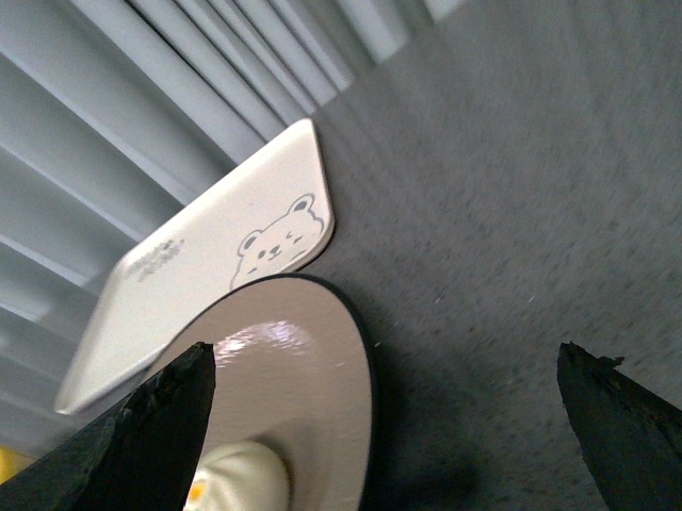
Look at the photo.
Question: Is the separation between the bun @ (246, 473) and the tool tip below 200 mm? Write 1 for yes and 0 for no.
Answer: 1

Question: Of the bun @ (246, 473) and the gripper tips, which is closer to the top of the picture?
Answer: the gripper tips

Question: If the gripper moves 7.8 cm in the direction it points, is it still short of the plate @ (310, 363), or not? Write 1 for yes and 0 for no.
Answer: 1

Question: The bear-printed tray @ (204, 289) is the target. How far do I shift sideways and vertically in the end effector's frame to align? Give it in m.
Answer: 0.154 m left, 0.181 m down

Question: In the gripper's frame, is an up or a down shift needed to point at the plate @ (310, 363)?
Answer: down

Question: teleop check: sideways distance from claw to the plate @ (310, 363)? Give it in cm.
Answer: 2.6 cm left

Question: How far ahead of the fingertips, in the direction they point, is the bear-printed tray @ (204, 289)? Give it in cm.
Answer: 29.7 cm

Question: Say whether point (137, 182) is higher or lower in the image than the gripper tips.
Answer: higher

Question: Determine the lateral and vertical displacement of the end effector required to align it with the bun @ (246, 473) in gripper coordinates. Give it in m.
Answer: 0.052 m left, 0.113 m down

